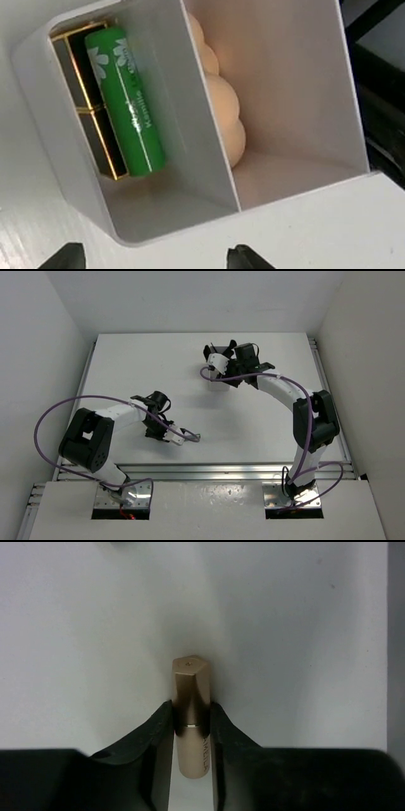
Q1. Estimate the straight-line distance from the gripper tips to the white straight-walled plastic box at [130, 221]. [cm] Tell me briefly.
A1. Looks like 7.2 centimetres.

